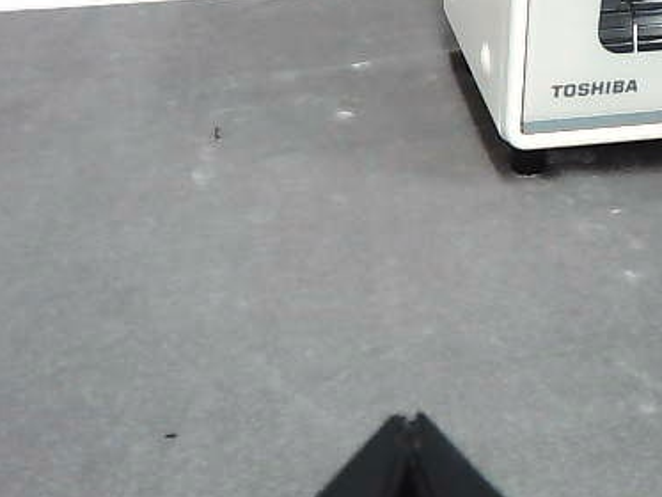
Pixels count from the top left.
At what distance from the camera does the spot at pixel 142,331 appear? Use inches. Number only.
13.1
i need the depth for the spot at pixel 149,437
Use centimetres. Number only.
28.2
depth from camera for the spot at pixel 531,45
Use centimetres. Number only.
35.9
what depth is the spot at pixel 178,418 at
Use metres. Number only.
0.289
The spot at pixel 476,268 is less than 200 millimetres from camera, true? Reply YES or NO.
NO
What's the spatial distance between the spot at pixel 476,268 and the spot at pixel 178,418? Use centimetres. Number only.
14.1
